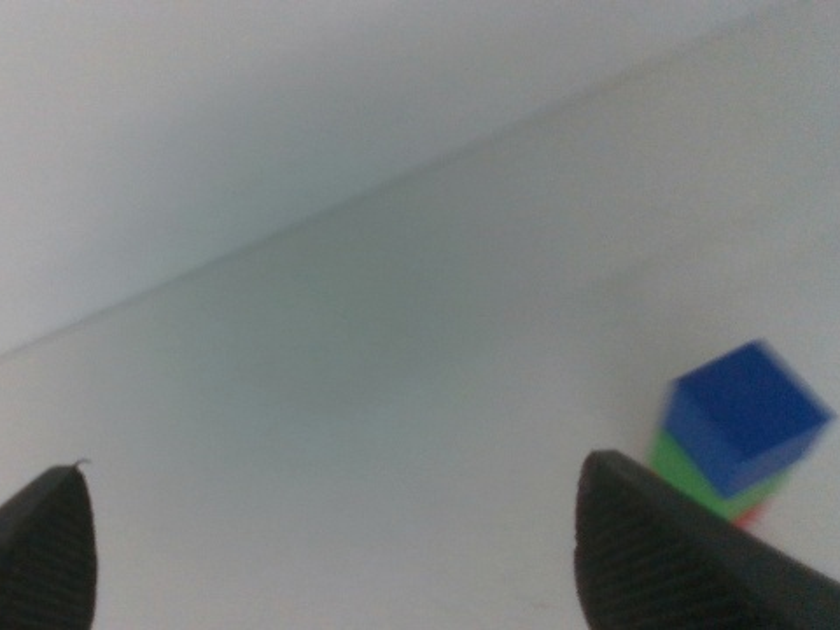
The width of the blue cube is 6.0 centimeters.
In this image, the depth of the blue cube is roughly 36.4 centimeters.
